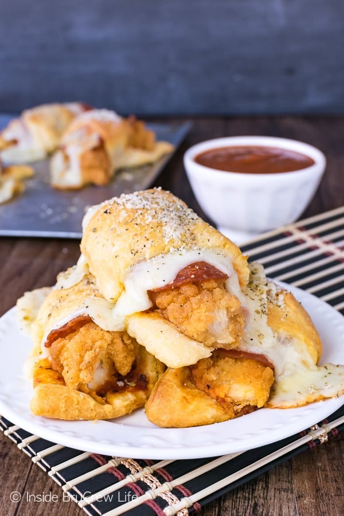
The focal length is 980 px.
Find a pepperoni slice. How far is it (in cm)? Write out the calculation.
Pixel: (194, 275)
Opposite edges: (152, 288), (221, 270)
Apparent size = √((221 - 152)² + (288 - 270)²) = 71 px
Physical size ≈ 3.3 cm
Depth = focal length × physical size / apparent size = 980 × 3.3 / 71 = 45.5 cm
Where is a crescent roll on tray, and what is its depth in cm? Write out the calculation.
Pixel: (102, 148)
Opposite edges: (50, 164), (153, 133)
Apparent size = √((153 - 50)² + (164 - 133)²) = 108 px
Physical size ≈ 9.8 cm
Depth = focal length × physical size / apparent size = 980 × 9.8 / 108 = 88.9 cm
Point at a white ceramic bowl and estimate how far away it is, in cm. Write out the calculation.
Pixel: (253, 191)
Opposite edges: (194, 192), (318, 184)
Apparent size = √((318 - 194)² + (192 - 184)²) = 124 px
Physical size ≈ 8.8 cm
Depth = focal length × physical size / apparent size = 980 × 8.8 / 124 = 69.5 cm
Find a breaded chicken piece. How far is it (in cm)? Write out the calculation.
Pixel: (203, 312)
Opposite edges: (151, 292), (242, 328)
Apparent size = √((242 - 151)² + (328 - 292)²) = 98 px
Physical size ≈ 4.6 cm
Depth = focal length × physical size / apparent size = 980 × 4.6 / 98 = 46.0 cm
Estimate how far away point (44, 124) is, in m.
0.971
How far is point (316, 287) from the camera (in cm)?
60.6
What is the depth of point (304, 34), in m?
1.160
